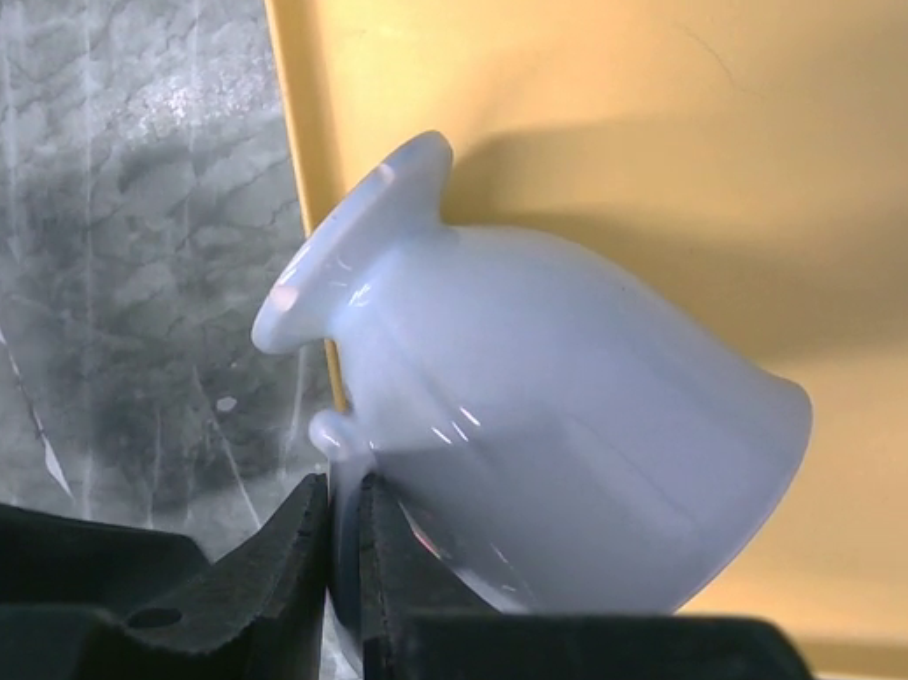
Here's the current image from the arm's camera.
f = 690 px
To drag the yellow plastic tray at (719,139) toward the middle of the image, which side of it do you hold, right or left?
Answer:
Left
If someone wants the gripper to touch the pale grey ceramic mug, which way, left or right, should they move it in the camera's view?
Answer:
Right
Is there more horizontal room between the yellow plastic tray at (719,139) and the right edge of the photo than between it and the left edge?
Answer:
No
